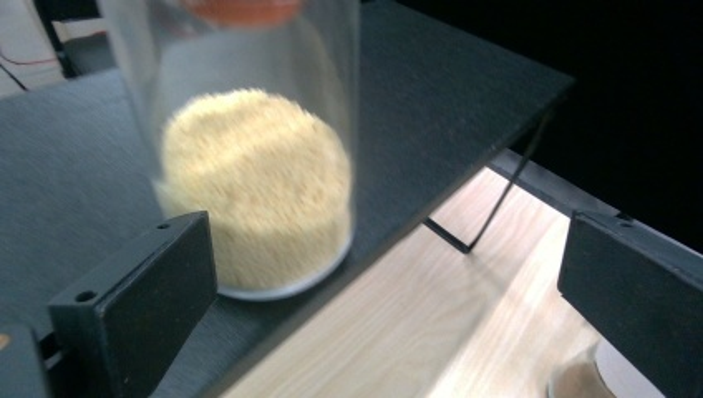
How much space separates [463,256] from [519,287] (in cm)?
6.4

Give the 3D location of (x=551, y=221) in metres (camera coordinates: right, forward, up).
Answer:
(0.248, 0.445, -0.027)

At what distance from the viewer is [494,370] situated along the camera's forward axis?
1.013 ft

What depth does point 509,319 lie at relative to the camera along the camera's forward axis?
1.130 ft

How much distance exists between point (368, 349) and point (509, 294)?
0.519 ft

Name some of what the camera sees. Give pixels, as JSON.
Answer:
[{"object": "jar", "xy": [252, 184]}]

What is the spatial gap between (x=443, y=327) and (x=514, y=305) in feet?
0.267

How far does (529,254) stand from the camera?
40.4cm

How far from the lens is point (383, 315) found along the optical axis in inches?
13.19

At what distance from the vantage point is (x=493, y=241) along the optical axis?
412 millimetres

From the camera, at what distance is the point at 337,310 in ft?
1.096

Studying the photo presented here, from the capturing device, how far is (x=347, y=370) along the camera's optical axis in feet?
0.975

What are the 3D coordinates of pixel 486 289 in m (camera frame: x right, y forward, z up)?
(0.137, 0.366, -0.092)

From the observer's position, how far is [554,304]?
0.361 meters

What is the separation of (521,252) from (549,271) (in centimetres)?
3.3
